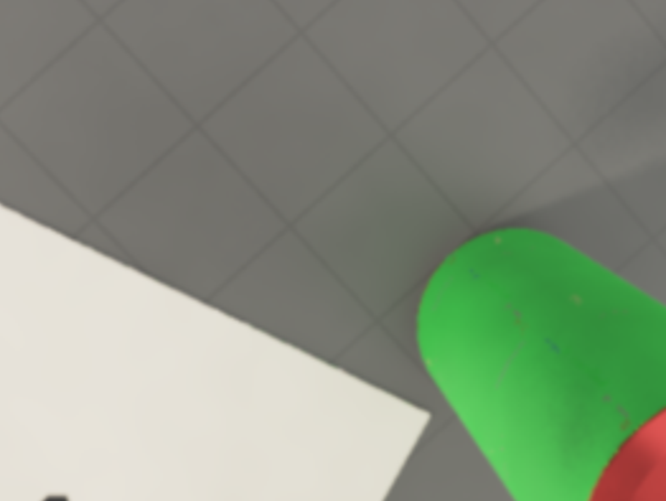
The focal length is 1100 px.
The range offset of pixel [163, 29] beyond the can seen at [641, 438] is 4 inches.
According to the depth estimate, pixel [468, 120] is 12 inches from the camera.
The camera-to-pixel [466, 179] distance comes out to 12 inches.
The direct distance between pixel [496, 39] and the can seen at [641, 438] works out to 6 inches.
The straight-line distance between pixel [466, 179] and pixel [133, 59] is 4 inches.
